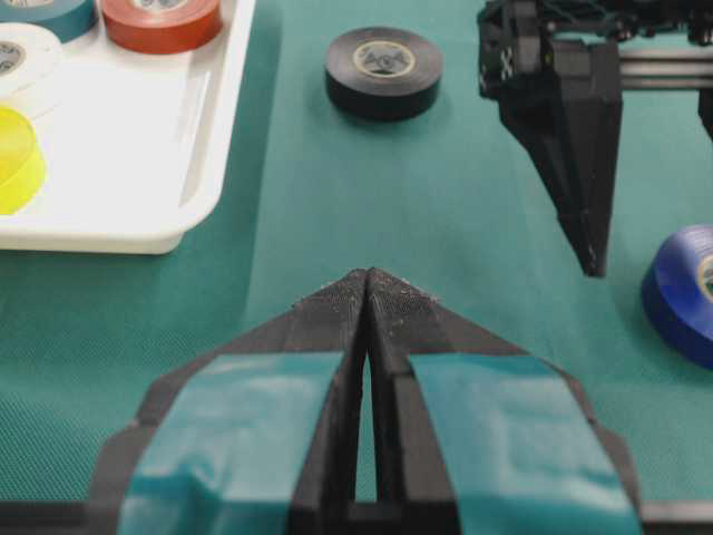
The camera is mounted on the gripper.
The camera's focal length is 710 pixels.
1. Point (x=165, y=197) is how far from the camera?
37.0 centimetres
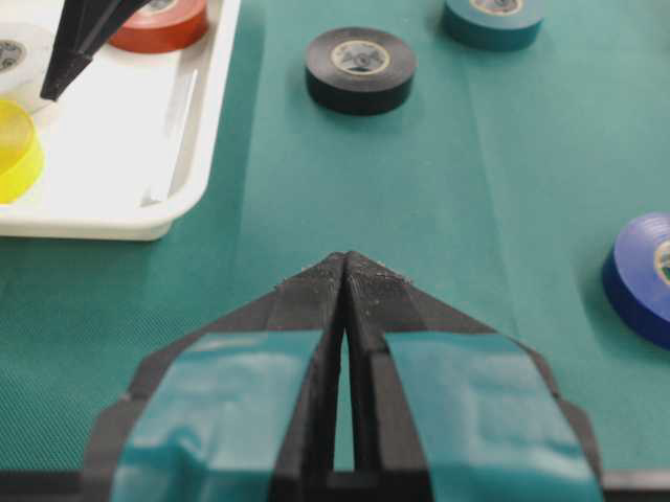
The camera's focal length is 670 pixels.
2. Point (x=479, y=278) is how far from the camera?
33.8 centimetres
